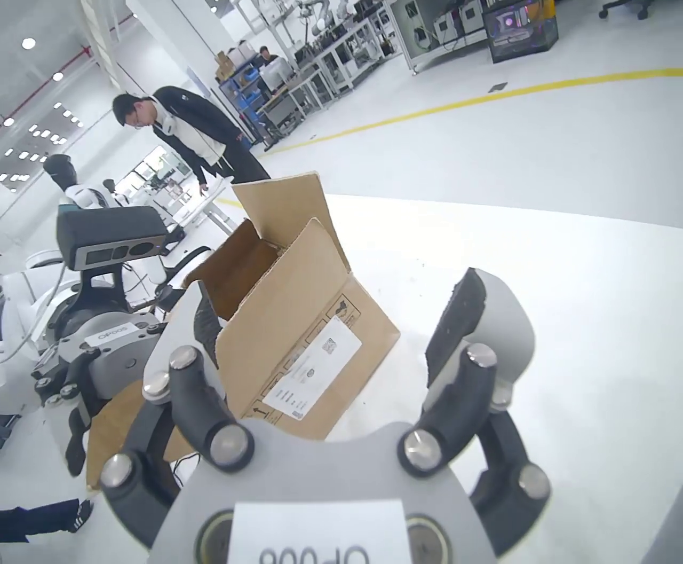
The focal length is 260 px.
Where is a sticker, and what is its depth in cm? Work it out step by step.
Position in the image: (335, 345)
Edge pixels: (280, 411), (349, 329)
Span in the image = √((349 - 280)² + (411 - 329)²) = 107 px
Actual span ≈ 12.6 cm
Depth = focal length × actual span / span in the image = 260 × 12.6 / 107 = 30.6 cm
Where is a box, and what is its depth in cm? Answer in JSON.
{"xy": [280, 281], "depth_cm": 25.6}
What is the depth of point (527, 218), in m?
0.384
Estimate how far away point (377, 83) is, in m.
3.597
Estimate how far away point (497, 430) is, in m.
0.071
